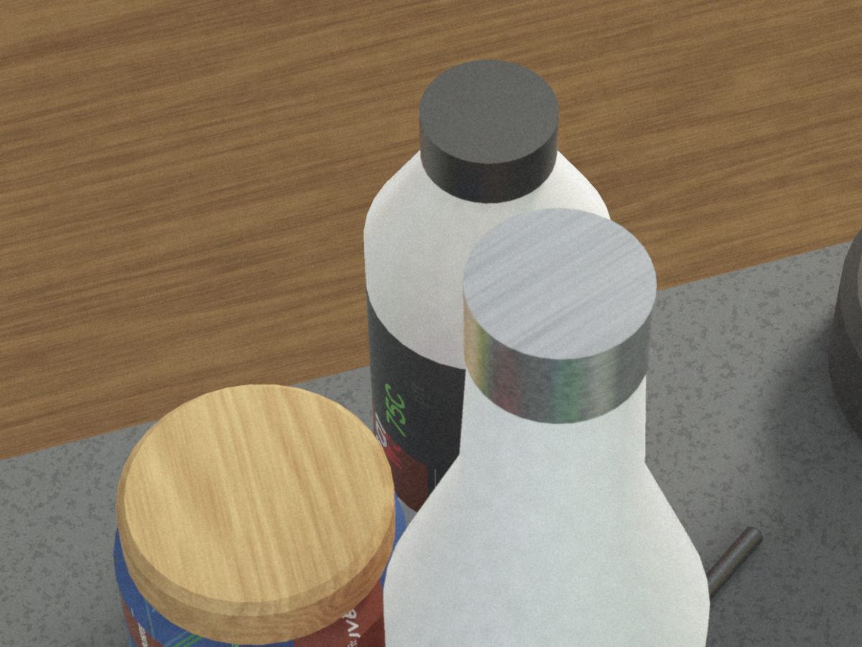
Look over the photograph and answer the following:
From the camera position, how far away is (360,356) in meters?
1.219

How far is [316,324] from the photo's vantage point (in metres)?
1.189

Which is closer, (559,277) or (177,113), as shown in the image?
(559,277)

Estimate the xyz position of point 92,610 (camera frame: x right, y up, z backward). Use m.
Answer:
(-0.084, -0.071, -0.628)

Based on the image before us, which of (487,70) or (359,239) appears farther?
(359,239)

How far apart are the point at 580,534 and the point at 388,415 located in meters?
0.186

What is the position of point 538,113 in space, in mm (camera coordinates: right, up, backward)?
(23, 45, -543)

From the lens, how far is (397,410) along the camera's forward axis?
1.965 ft

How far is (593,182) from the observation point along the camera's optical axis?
46.09 inches

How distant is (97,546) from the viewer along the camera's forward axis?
64.0 cm

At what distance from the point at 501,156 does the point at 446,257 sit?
30 millimetres

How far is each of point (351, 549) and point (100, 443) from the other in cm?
16.6

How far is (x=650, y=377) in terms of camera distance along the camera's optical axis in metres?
0.670

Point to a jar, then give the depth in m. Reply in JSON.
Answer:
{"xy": [256, 525], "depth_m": 0.513}

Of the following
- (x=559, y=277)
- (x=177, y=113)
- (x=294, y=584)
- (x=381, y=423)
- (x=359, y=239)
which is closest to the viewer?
(x=559, y=277)

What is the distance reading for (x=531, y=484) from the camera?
0.413 meters

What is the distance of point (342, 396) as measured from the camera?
0.667 meters

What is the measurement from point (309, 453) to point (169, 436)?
0.097 ft
